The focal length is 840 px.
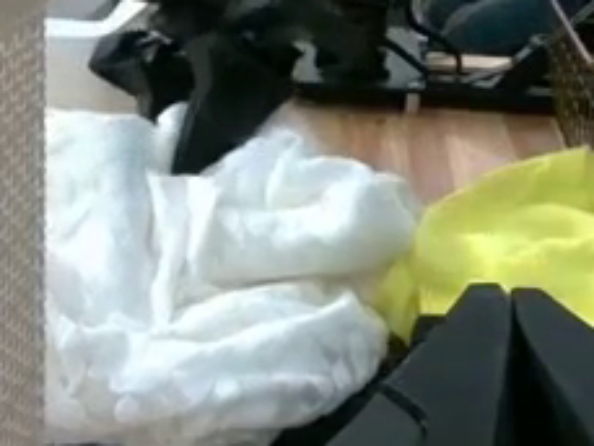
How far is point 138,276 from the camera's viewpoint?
384mm

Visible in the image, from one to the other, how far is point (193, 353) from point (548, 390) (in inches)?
10.58

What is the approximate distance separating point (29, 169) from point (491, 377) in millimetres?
170

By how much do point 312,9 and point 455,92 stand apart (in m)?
0.367

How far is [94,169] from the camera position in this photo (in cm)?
41.8

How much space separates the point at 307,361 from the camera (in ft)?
1.149

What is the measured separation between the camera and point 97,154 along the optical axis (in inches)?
16.75

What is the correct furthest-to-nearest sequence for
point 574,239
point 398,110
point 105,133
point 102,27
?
point 398,110 → point 102,27 → point 105,133 → point 574,239

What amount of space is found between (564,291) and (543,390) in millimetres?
300

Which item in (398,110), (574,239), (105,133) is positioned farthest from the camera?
(398,110)

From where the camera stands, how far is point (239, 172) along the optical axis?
1.373 feet

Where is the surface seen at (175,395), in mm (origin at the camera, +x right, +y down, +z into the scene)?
(-44, 65, 330)

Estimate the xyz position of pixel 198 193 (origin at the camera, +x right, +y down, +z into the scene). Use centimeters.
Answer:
(-4.4, -1.4, 40.4)

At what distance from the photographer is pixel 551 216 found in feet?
1.384

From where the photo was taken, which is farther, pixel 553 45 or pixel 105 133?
pixel 553 45

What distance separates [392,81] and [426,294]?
1.303ft

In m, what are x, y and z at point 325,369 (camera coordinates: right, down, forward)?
(0.013, 0.061, 0.354)

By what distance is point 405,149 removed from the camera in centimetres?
67.0

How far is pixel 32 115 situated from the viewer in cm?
21.9

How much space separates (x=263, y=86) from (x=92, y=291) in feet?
0.480

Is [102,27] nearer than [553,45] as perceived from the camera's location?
Yes

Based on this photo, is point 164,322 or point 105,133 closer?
point 164,322

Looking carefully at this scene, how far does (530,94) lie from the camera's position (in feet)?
2.506
